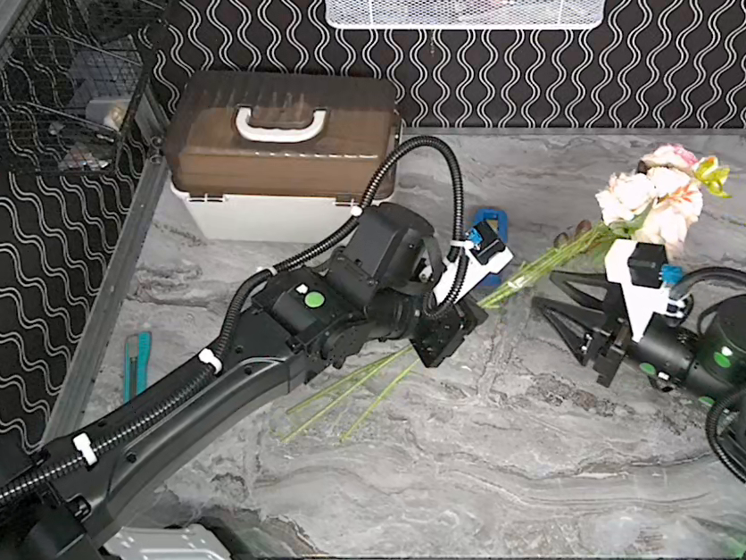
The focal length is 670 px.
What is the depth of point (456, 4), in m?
0.909
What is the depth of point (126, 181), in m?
1.158
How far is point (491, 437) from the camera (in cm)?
87.9
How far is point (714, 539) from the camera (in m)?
0.803
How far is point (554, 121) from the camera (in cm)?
125.7
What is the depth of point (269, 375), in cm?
49.6
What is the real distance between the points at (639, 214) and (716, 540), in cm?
41.9
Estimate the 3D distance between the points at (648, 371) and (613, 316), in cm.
6.2
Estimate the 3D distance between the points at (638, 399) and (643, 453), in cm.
7.3
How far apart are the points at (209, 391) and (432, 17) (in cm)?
61.3
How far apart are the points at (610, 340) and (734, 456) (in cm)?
13.8
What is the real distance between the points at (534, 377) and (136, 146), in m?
0.804
